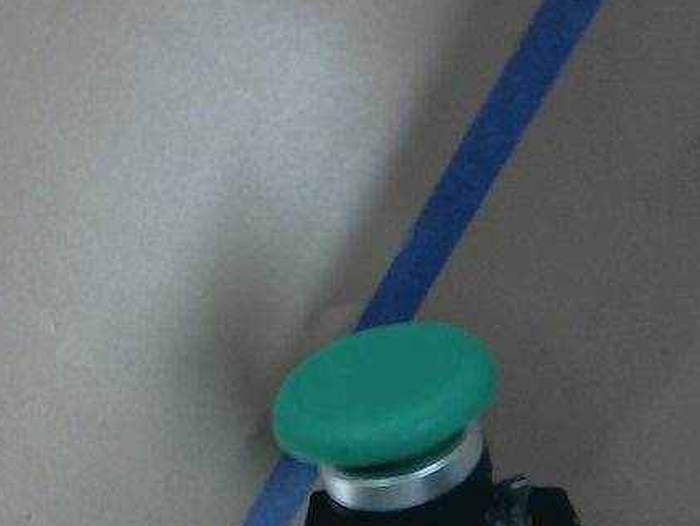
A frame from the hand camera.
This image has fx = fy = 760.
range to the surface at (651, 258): 158 millimetres
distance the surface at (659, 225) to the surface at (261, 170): 83 millimetres
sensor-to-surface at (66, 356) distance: 170 millimetres
